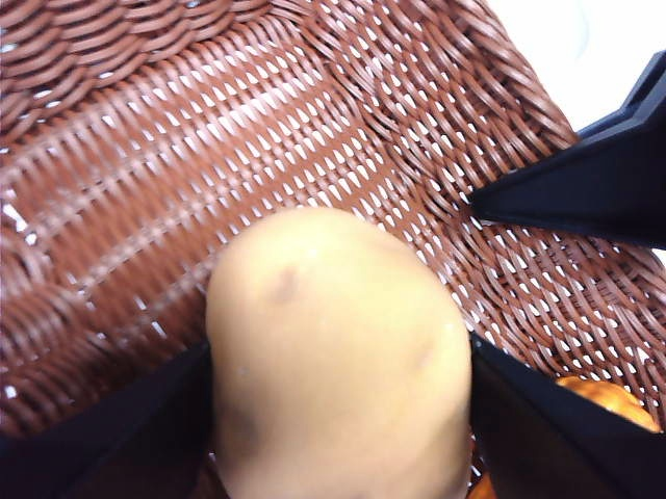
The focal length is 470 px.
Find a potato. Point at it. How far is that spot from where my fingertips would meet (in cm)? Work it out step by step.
Where the fingertips would meet: pixel (340, 345), depth ≈ 13.3 cm
Potato: pixel (338, 338), depth ≈ 9.2 cm
Ahead = object depth - fingertip depth = 9.2 - 13.3 = -4.1 cm
Right of the fingertips ≈ 0.0 cm
Down from the fingertips ≈ -1.0 cm
Distance = √(ahead² + right² + down²) = √((-4.1)² + 0.0² + (-1.0)²) = 4.2 cm
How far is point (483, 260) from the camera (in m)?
0.193
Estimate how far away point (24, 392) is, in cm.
11.7
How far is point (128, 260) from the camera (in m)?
0.147
